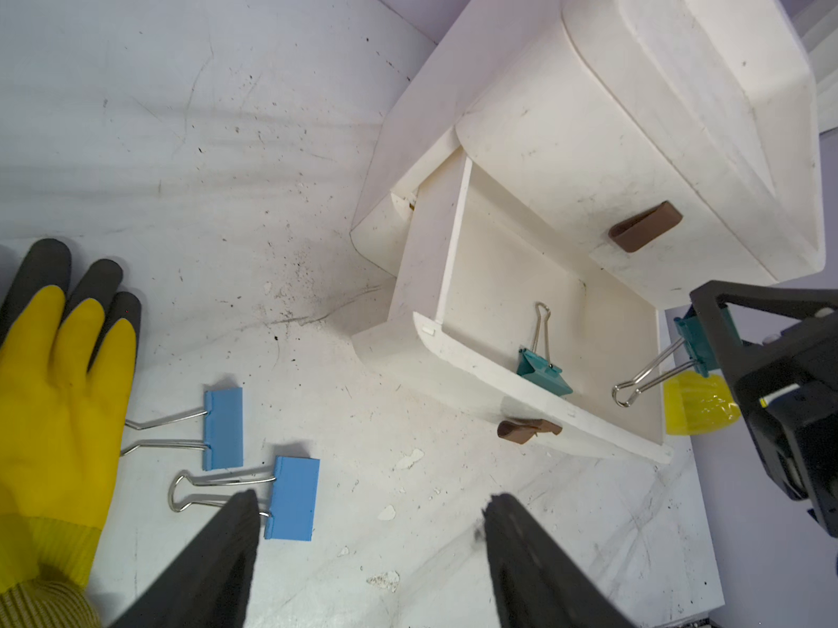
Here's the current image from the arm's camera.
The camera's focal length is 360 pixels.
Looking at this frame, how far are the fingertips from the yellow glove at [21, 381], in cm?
22.0
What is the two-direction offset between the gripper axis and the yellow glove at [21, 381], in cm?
left by 19.5; down by 3.2
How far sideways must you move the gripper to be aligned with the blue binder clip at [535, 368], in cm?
right by 13.7
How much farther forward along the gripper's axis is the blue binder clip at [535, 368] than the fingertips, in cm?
19.4
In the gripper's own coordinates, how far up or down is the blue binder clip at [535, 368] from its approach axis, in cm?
down by 9.4
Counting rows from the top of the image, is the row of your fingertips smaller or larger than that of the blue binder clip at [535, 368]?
larger
